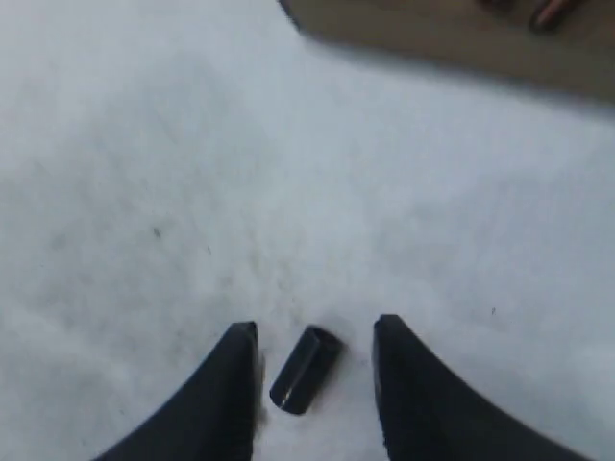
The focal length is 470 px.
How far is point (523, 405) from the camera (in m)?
0.201
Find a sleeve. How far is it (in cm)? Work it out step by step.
Location: (305, 370)
Endpoints: (282, 409), (329, 332)
Size in pixels = sqrt((329 - 282)^2 + (409 - 332)^2) = 90 px
Physical size: about 4.0 cm
Distance = focal length * physical size / size in pixels = 470 * 4.0 / 90 = 20.9 cm
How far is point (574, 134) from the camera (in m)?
0.208
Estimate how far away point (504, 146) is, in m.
0.215
